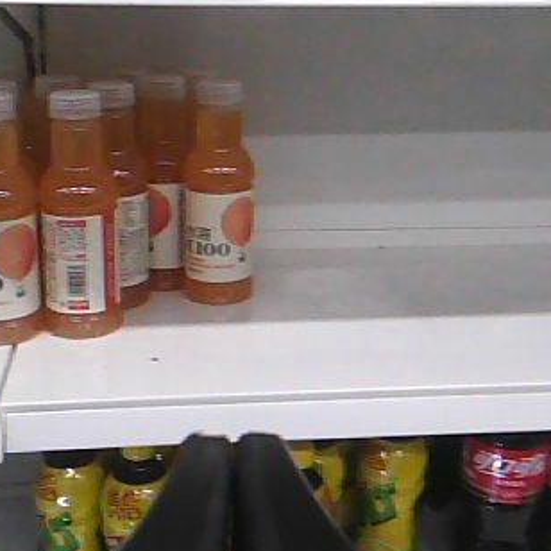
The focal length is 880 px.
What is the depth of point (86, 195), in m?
0.687
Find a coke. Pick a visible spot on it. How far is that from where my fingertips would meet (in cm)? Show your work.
Where the fingertips would meet: pixel (232, 499), depth ≈ 12.0 cm
Coke: pixel (505, 466), depth ≈ 83.0 cm
Forward = object depth - fingertip depth = 83.0 - 12.0 = 71.0 cm
Right of the fingertips ≈ 25.6 cm
Down from the fingertips ≈ 14.5 cm
Straight-line distance = √(forward² + right² + down²) = √(71.0² + 25.6² + 14.5²) = 76.9 cm
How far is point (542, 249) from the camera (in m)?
0.955
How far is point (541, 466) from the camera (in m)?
0.838
